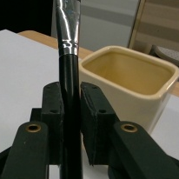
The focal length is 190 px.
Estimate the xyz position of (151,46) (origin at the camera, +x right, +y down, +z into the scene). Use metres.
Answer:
(0.586, -0.417, 1.954)

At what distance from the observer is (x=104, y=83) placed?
16.3cm

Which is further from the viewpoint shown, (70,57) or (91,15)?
(91,15)

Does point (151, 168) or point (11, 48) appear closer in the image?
point (151, 168)

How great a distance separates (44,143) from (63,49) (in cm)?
5.2

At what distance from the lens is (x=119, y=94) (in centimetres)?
16.0

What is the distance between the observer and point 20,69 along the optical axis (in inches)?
14.60

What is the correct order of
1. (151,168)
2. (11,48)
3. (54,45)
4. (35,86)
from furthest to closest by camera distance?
(54,45) → (11,48) → (35,86) → (151,168)

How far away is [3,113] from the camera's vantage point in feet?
0.862

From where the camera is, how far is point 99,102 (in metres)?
0.083

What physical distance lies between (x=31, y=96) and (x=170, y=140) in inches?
8.26

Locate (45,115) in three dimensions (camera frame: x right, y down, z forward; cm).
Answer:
(-1.7, 1.0, 7.0)

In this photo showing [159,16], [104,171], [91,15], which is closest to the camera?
[104,171]

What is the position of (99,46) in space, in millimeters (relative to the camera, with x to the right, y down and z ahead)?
(77, -360, 1615)

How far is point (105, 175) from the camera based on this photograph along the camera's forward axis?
0.212m

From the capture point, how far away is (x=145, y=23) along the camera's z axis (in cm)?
137.6

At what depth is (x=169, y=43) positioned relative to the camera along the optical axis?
4.462 ft

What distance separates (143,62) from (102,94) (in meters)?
0.144

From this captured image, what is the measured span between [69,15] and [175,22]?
1.346 meters

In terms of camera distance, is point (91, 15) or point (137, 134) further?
point (91, 15)

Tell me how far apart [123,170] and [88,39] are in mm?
1638

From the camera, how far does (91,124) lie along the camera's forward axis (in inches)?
3.00

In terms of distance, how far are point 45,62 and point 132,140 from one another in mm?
370
